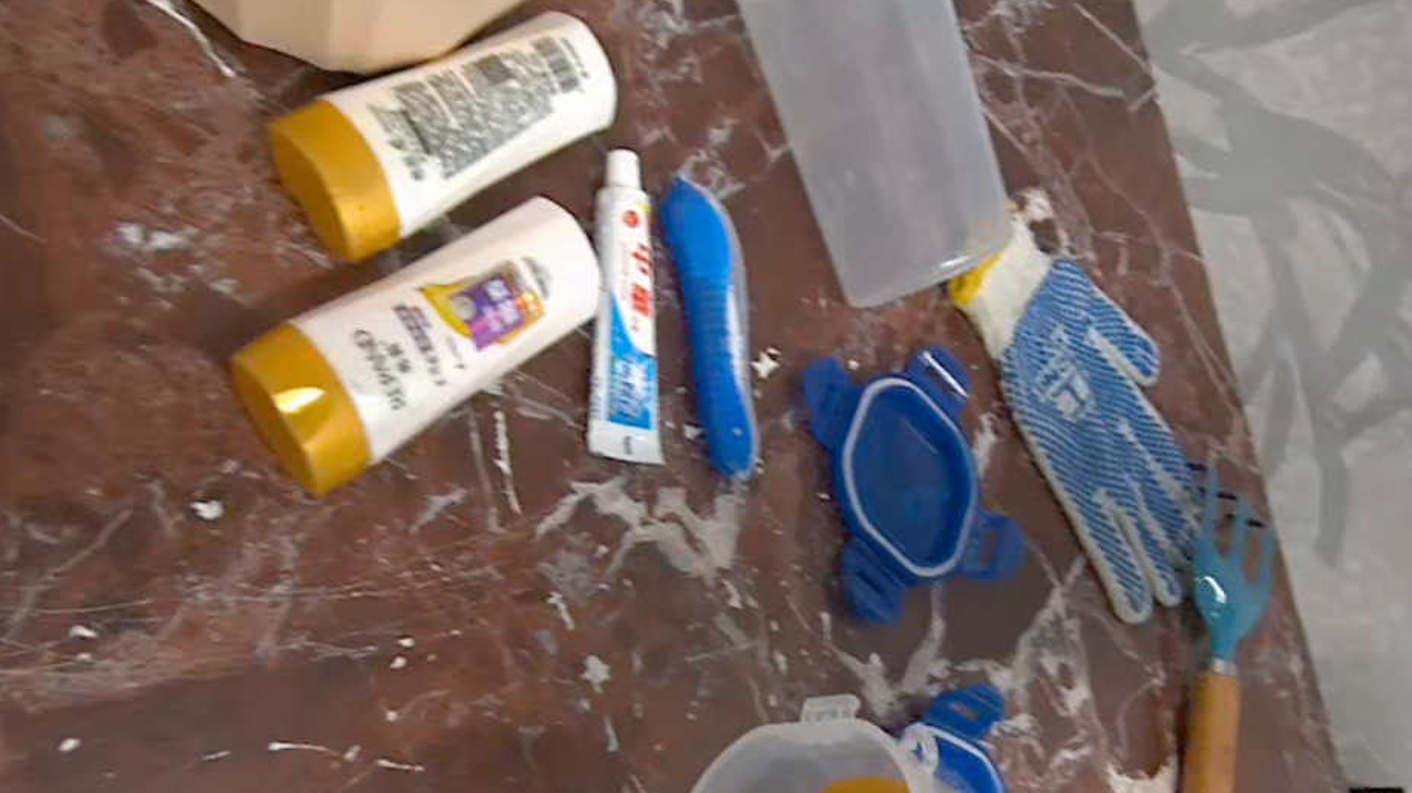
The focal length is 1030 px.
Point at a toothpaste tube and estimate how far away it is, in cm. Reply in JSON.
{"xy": [617, 437], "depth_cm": 35.6}
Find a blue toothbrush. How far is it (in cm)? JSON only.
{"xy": [700, 239], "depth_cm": 38.5}
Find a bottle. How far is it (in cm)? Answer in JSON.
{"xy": [394, 354], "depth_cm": 29.2}
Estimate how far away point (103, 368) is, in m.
0.271
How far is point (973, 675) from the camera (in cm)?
45.7
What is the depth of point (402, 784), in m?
0.297
